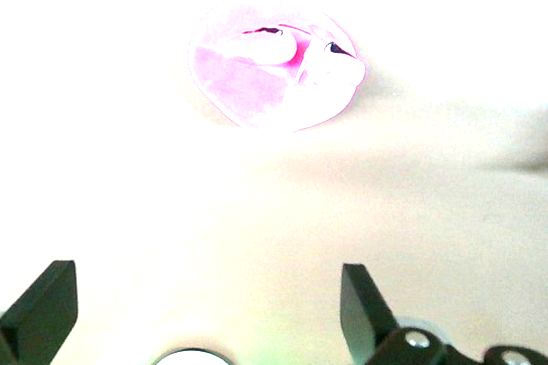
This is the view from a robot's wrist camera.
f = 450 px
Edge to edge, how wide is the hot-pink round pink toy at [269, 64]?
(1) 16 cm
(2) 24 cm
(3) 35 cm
1
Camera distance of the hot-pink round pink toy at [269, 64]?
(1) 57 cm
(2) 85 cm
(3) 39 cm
3
